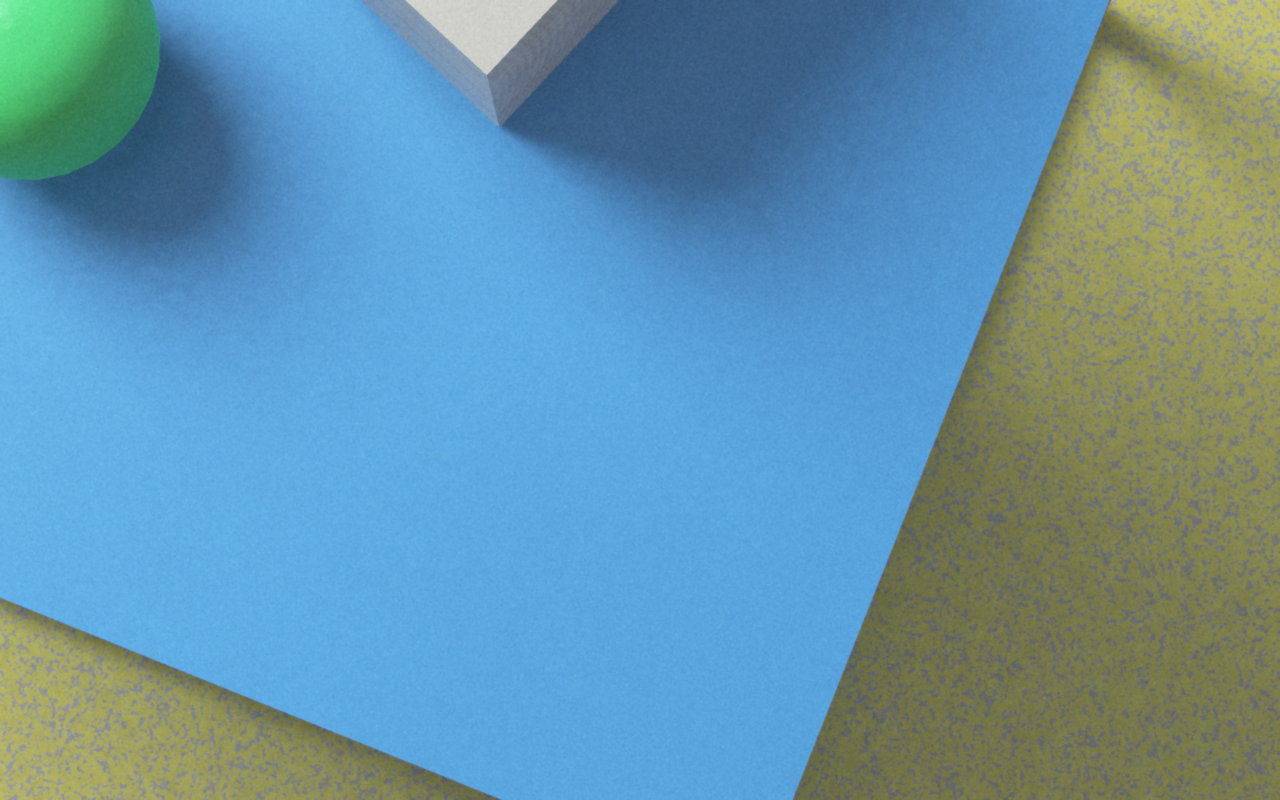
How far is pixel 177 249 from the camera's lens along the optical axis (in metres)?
1.19

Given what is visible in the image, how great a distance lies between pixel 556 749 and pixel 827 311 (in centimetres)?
13.1

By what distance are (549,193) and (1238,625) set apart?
388mm

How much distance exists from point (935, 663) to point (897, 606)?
0.072 ft

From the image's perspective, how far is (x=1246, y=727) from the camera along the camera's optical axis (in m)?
1.49

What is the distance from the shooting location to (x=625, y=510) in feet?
3.88

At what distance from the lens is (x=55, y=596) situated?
3.877 ft

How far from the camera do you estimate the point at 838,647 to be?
1.18m

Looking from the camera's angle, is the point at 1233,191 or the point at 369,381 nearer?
the point at 369,381

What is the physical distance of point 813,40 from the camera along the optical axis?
119.4 centimetres

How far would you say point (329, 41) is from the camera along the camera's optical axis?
1195mm

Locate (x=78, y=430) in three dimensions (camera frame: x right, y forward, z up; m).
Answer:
(-0.143, 1.186, -0.008)

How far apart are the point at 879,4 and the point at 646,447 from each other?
0.422 ft

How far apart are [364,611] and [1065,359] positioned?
38.4 cm

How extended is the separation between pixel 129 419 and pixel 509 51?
15.1cm

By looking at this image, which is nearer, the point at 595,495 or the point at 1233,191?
the point at 595,495

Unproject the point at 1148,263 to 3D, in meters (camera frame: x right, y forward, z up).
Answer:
(0.164, 1.501, 0.044)

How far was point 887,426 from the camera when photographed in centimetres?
118.5

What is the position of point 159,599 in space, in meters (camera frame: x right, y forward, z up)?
(-0.122, 1.182, -0.050)

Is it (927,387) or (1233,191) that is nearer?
(927,387)

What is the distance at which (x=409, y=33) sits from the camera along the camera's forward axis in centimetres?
117.1
